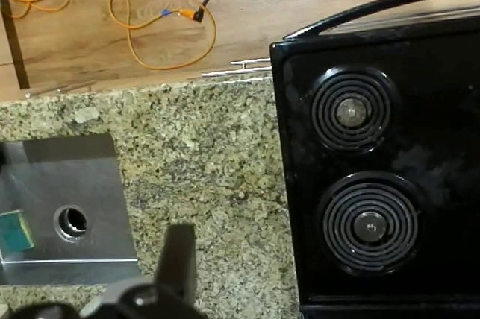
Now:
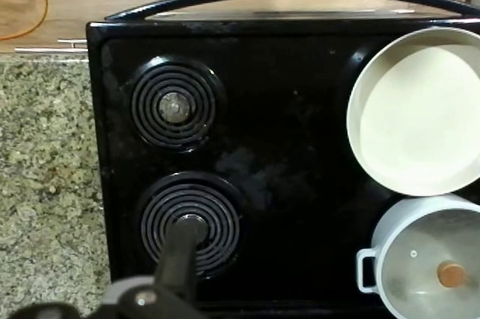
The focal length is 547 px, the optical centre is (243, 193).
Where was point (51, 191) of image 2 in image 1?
[240, 196]
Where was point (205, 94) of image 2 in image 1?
[380, 97]
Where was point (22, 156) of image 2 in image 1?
[215, 166]
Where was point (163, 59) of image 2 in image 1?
[339, 69]
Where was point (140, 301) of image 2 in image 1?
on the gripper
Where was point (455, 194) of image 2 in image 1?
out of view
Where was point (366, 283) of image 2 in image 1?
out of view
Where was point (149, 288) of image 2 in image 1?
on the gripper
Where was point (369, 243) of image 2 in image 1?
out of view
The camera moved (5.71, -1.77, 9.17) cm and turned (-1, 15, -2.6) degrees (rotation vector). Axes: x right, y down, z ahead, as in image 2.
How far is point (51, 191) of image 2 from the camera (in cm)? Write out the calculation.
Match in image 1: (240, 196)
Lens distortion: small
With the camera's turn undone = (240, 196) rotated by (1, -15, 2.6) degrees = (93, 183)
Disparity in x = 93 - 51 = 42 px
Pixels from centre = 93 - 243 = -150 px
Depth = (focal length × move right - pixels from centre × move ahead) / disparity = (547 × 5.71 - (-150) × 9.17) / 42 = (3123.37 - (-1375.5)) / 42 = 4498.87 / 42 = 107.1 cm
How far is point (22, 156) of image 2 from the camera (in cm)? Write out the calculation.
Match in image 1: (215, 166)
Lens distortion: small
With the camera's turn undone = (215, 166) rotated by (1, -15, 2.6) degrees = (68, 150)
Disparity in x = 68 - 22 = 46 px
Pixels from centre = 68 - 243 = -175 px
Depth = (focal length × move right - pixels from centre × move ahead) / disparity = (547 × 5.71 - (-175) × 9.17) / 46 = (3123.37 - (-1604.75)) / 46 = 4728.12 / 46 = 102.8 cm
